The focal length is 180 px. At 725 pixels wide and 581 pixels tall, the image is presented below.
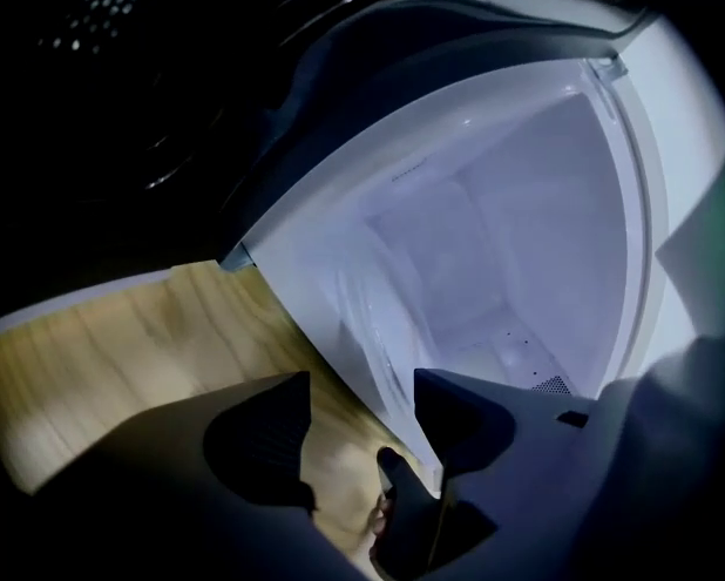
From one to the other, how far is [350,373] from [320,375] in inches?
0.91

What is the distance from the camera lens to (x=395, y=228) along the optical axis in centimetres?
29.9

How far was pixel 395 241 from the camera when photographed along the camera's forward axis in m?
0.30

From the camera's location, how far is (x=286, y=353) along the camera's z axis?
105 millimetres

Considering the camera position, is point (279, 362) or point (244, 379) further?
point (279, 362)

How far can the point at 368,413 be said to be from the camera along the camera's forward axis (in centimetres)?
14.6

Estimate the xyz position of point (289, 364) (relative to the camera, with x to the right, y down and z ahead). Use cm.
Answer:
(-4.6, 4.7, 10.3)

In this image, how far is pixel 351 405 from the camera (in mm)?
135

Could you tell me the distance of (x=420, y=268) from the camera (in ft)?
1.06

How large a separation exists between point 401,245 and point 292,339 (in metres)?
0.26

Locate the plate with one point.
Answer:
[383,303]

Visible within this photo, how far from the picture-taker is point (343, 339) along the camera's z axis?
12.6 centimetres

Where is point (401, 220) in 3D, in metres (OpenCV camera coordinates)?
(0.069, -0.124, 0.294)

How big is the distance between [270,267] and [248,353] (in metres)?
0.05

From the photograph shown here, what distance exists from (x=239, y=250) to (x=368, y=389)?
0.14m

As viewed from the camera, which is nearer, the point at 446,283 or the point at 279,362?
the point at 279,362

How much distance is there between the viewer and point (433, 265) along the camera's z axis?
32.1cm
